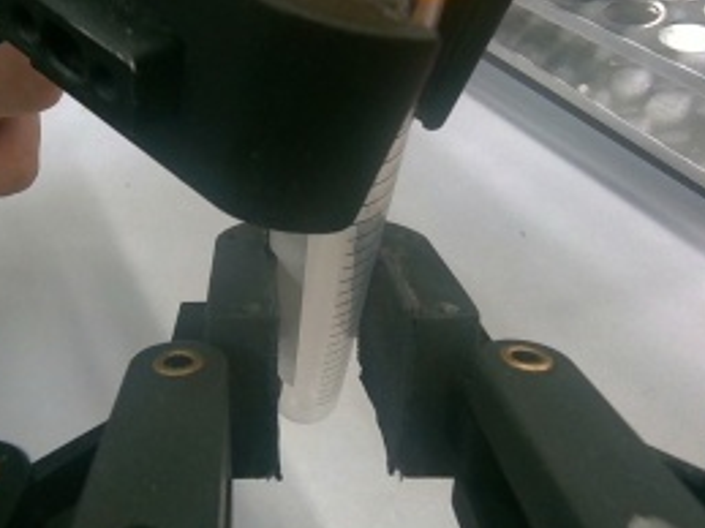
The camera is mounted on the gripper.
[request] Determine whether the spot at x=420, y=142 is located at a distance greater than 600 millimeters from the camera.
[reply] No
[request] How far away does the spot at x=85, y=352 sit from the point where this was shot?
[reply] Looks like 19.2 centimeters.
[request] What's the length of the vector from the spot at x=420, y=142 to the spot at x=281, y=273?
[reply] Around 18.1 centimeters.
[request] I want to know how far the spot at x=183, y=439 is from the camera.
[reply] The camera is 5.7 centimeters from the spot at x=183, y=439.
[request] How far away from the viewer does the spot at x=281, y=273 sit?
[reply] Roughly 8.7 centimeters.
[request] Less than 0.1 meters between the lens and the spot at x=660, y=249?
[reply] No
